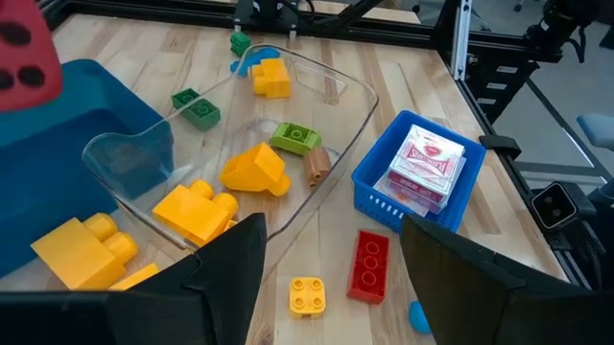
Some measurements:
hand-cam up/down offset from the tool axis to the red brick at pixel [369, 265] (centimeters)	down: 13
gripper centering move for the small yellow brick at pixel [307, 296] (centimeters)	left: 1, down: 14
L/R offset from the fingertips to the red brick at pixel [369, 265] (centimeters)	right: 5
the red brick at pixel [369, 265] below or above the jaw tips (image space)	below
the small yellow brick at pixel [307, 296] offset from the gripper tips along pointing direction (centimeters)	13
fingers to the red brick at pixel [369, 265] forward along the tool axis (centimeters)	16
